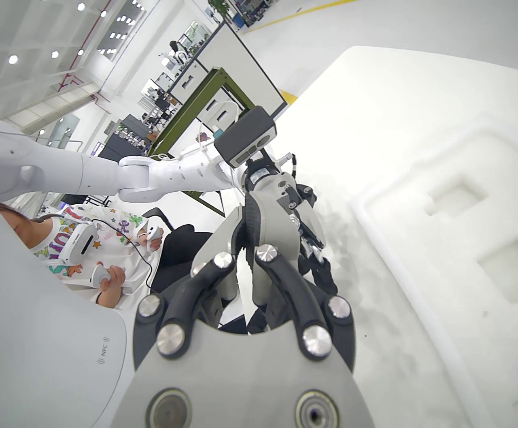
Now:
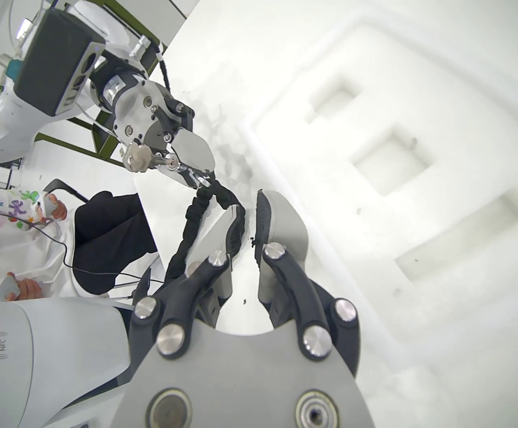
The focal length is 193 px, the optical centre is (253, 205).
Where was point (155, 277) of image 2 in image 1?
hidden
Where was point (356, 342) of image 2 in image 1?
on the gripper
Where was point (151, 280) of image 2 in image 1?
hidden
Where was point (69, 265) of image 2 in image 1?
[149, 285]
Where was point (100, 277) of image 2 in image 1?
hidden
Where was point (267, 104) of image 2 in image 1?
[382, 189]
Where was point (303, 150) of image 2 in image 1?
[422, 239]
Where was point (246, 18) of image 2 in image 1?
[353, 108]
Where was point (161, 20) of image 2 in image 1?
[258, 92]
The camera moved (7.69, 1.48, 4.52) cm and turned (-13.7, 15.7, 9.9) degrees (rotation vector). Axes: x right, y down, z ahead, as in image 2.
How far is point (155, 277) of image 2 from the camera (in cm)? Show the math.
Match in image 1: hidden, so can't triangulate
Estimated depth ≈ 72.9 cm
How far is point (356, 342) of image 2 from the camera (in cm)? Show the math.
Match in image 1: it moves with the camera, so can't triangulate
Estimated depth ≈ 6.0 cm
